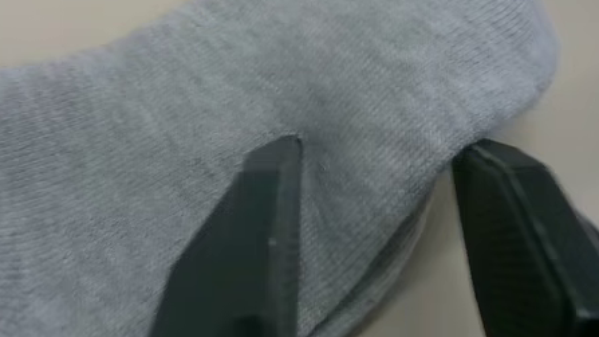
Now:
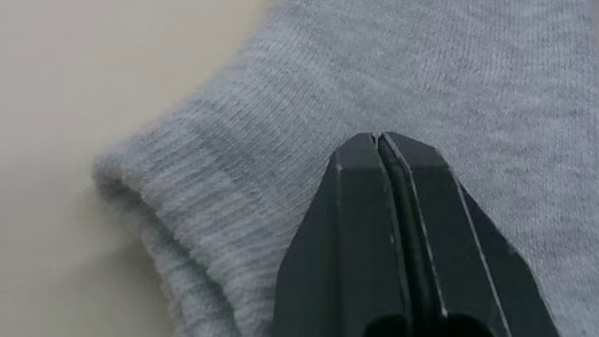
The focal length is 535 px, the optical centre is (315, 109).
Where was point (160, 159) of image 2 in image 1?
moved
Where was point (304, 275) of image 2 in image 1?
on the gripper
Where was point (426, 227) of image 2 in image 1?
on the gripper
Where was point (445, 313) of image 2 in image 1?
on the gripper
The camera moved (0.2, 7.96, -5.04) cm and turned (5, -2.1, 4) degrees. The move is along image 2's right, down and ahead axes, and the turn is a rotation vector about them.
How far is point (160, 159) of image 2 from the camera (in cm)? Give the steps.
Match in image 1: it moved, so can't triangulate
Depth by eye: about 8.1 cm
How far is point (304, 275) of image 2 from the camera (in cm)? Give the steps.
Match in image 1: it moves with the camera, so can't triangulate
Depth by eye: about 6.2 cm
